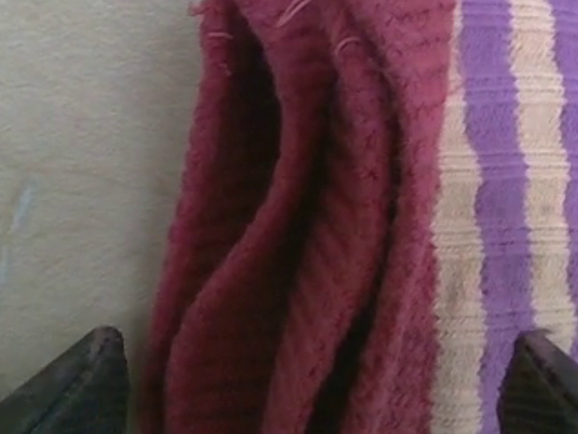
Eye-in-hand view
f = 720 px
Prompt: Say how far the spot at column 97, row 338 is from the spot at column 297, row 433. (Unit: cm)
Response: 2.6 cm

Prompt: The spot at column 355, row 75 and the spot at column 182, row 404: distance in cm?
Response: 4.8 cm

Prompt: How far does the camera sit from the spot at column 355, row 75 in cm?
Response: 7.9 cm

Prompt: Check which of the spot at column 237, row 80 and the spot at column 564, row 57 is farther from the camera.
Response: the spot at column 564, row 57

